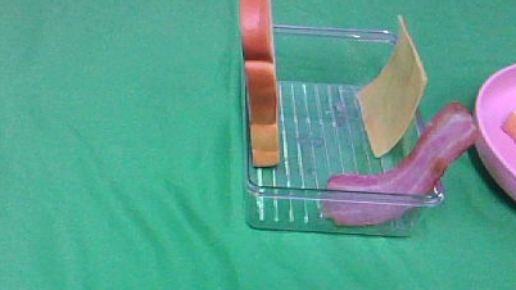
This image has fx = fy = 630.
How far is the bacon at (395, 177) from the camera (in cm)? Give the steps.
True span ≈ 11.2 cm
Edge pixels: (331, 218), (475, 127)
Span in pixels = √((475 - 331)² + (218 - 127)²) = 170 px
Depth = focal length · true span / span in pixels = 630 · 11.2 / 170 = 41.5 cm
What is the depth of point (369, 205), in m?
0.453
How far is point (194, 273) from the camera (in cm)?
43.5
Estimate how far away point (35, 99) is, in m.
0.543
